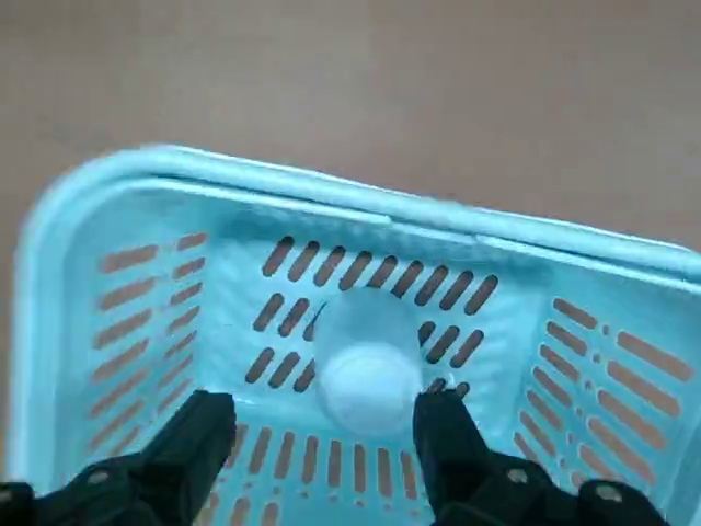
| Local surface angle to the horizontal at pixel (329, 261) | 1° |
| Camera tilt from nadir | 10° |
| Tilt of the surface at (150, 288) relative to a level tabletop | 86° |
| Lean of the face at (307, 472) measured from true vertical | 9° |
